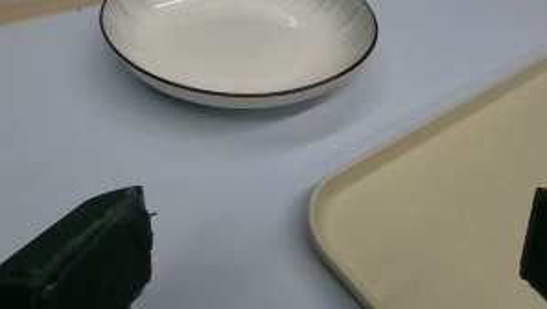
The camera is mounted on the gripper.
Query: Depth-wise, which is further back, the spot at pixel (253, 284) or the spot at pixel (111, 52)?
Result: spot at pixel (111, 52)
Query: From the spot at pixel (407, 138), how far is the spot at pixel (345, 245), in cm? No need to be exact.
Result: 8
Query: how far away is the spot at pixel (360, 24) from the spot at pixel (253, 284)
I need it in cm. No need to be exact.
Result: 20
Query: How much more distant than the spot at pixel (345, 245) is the spot at pixel (360, 24), in cm? No need to be exact.
Result: 10
Query: depth from camera for the spot at pixel (407, 138)
I need it in cm. No need to be exact.
Result: 23
Query: Looking at this photo, what's the depth of the spot at pixel (247, 256), in cm? No need to be exact.
Result: 19
Query: Tell me how far into the scene the spot at pixel (277, 116) sits, measured from the camera. I need it in cm. No need to be exact.
Result: 26
